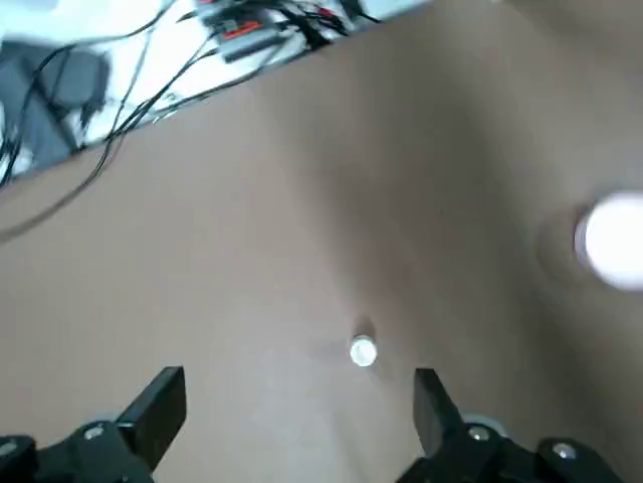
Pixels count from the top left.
For this image, determine the depth of point column 566, row 45. (Unit: mm) Leave out the unit.
581
what is distance of point column 209, row 18 to the camera
(Unit: mm) Leave out the unit.
590
Depth to point column 147, row 230, please. (Unit: mm) Leave out the unit.
579
For this image, is point column 323, row 161 less than 900 millimetres away from the camera?
Yep.
